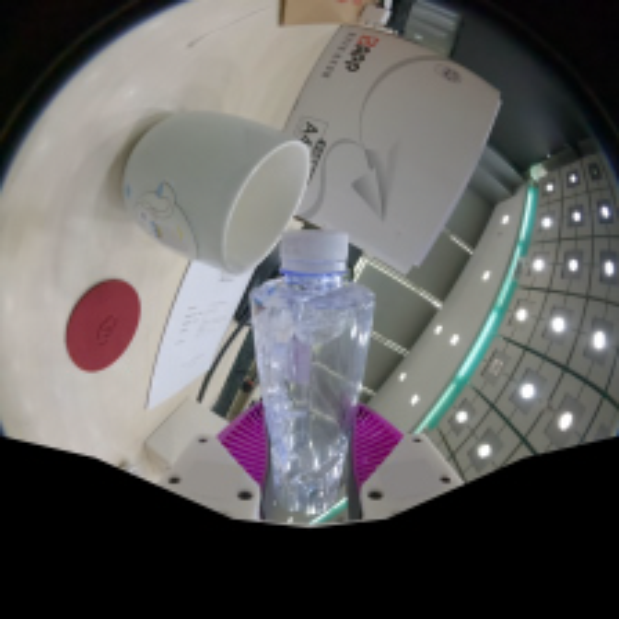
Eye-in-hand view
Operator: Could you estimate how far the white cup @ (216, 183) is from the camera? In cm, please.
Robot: The estimated depth of the white cup @ (216, 183) from the camera is 8.4 cm.
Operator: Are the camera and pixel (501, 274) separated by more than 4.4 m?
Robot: No.
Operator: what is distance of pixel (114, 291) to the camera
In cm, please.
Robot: Seen from the camera, pixel (114, 291) lies at a depth of 14.3 cm.
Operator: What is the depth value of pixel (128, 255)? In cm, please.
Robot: Pixel (128, 255) lies at roughly 14.4 cm from the camera.
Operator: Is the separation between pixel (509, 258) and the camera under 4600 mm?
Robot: Yes.
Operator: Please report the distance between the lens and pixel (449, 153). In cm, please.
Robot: Looking through the camera, pixel (449, 153) is about 18.5 cm away.
